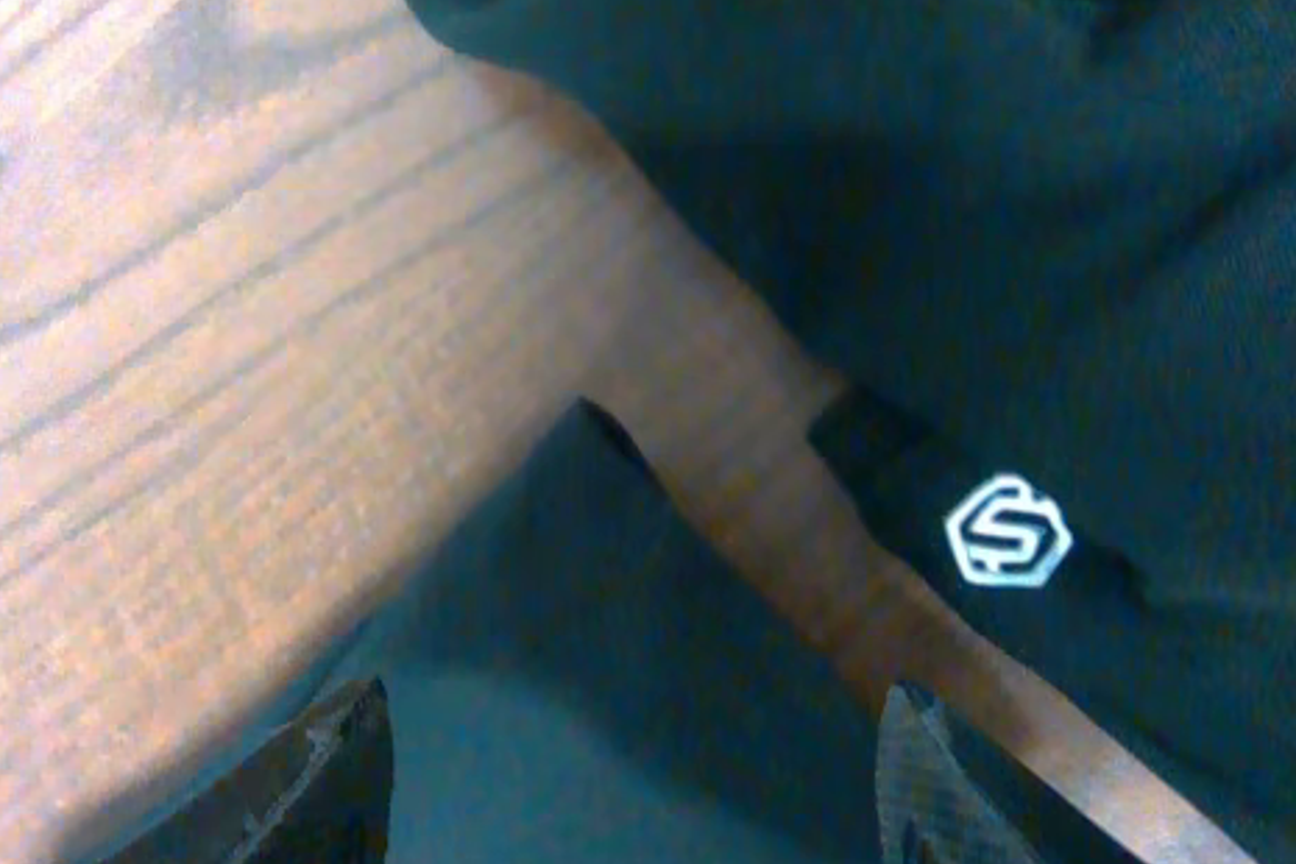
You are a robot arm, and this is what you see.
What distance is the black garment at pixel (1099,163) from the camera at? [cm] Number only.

11.9

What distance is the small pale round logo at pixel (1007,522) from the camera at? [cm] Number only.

12.7

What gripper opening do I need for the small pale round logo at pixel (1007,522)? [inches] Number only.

0.6

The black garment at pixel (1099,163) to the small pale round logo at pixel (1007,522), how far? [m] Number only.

0.050

